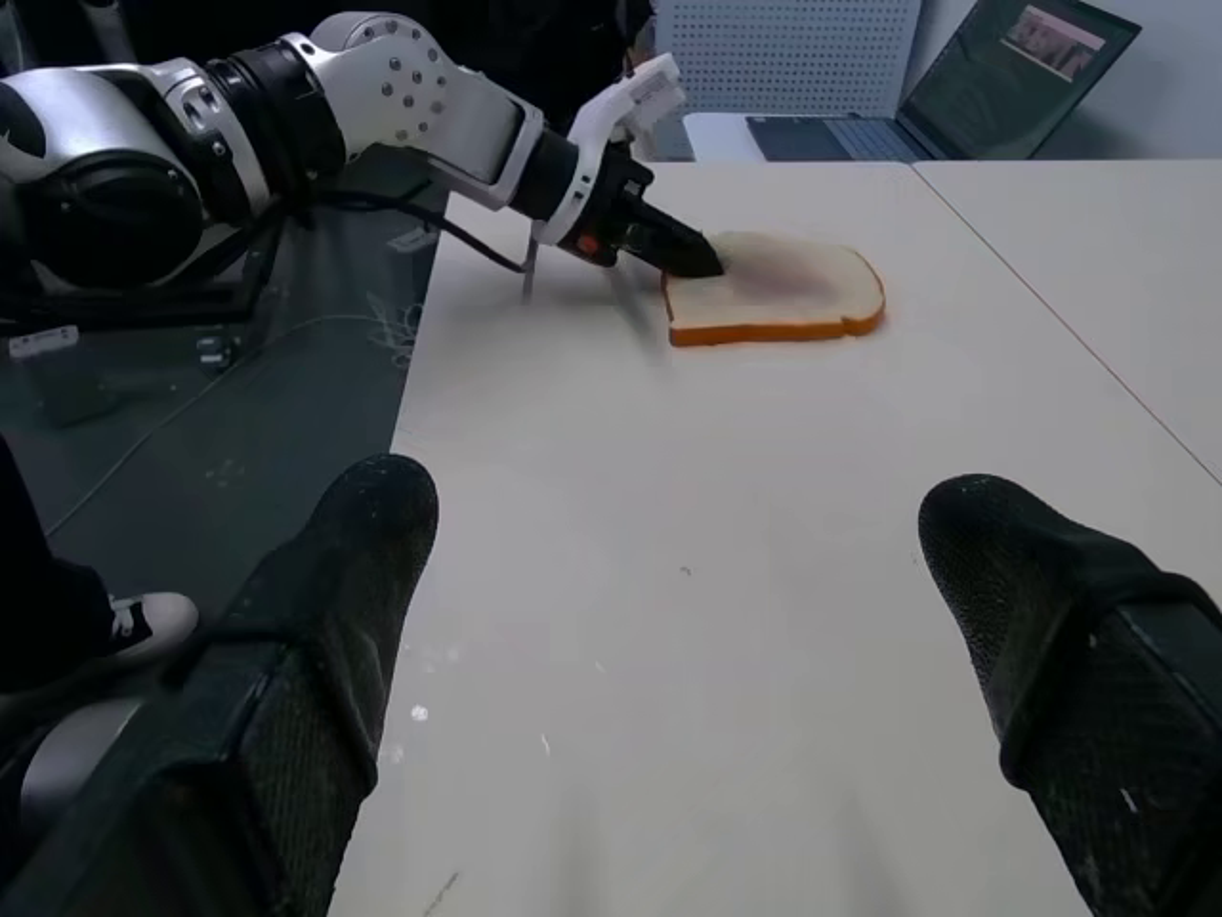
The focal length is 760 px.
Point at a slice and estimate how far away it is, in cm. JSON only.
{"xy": [787, 287], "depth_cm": 45.9}
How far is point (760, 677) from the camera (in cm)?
26.3
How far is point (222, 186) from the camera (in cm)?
33.7
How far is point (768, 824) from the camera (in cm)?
22.6
